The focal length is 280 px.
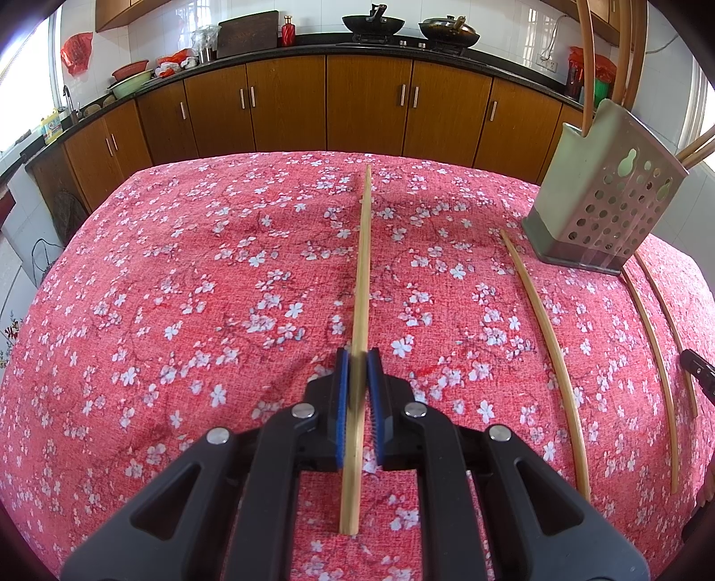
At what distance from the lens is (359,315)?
139 mm

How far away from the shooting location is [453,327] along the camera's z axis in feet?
0.472

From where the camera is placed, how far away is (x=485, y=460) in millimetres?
60

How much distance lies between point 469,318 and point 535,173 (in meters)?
1.559

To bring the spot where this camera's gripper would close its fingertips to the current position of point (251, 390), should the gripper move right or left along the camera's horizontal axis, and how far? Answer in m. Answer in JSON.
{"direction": "left", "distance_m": 0.048}

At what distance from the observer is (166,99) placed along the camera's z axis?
3.104 feet

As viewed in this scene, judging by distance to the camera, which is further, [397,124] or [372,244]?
[397,124]

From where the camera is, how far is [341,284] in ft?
0.524

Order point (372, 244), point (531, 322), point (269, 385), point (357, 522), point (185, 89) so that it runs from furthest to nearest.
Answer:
point (185, 89) > point (372, 244) > point (531, 322) > point (269, 385) > point (357, 522)

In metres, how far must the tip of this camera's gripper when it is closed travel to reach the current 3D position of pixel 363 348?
0.009

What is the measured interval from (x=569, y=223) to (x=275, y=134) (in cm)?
138.1

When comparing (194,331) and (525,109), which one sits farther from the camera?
(525,109)

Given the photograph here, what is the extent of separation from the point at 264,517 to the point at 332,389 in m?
0.053

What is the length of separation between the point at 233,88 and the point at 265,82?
6.72 inches

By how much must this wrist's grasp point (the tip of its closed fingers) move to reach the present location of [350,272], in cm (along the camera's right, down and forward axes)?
(-0.3, -4.6, 3.5)

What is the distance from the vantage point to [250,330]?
13.7 centimetres

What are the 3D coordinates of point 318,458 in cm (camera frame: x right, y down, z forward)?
(-1.0, 4.5, 6.4)

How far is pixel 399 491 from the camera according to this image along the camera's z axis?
0.092m

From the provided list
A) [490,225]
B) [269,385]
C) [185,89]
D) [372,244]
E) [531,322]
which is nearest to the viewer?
[269,385]

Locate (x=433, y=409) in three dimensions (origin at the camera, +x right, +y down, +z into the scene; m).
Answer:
(0.024, 0.037, 0.078)

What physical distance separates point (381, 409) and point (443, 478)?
3.3 cm

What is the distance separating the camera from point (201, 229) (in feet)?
0.608

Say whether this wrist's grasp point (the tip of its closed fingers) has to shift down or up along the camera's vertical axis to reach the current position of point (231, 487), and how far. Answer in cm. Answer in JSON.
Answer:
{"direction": "down", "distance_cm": 1.6}

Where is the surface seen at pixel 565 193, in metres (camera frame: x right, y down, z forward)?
(0.157, -0.074, 0.152)

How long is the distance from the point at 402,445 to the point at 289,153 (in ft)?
0.993

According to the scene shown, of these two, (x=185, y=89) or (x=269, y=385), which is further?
(x=185, y=89)

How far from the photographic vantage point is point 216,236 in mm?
182
